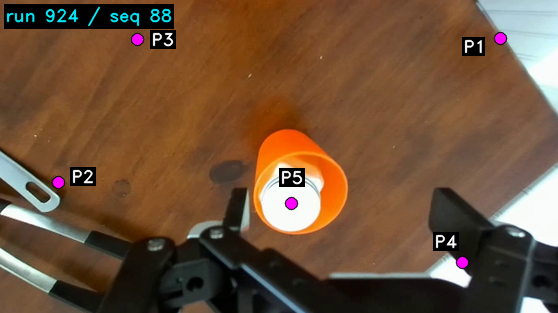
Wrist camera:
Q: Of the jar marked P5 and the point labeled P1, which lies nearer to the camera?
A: Closer: the jar marked P5
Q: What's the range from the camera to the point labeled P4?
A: Somewhere near 13.2 centimetres.
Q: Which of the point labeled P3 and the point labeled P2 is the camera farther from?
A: That would be the point labeled P2.
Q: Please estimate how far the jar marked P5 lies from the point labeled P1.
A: It's about 26.5 centimetres.
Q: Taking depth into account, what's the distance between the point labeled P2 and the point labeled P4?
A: They're about 35.0 centimetres apart.
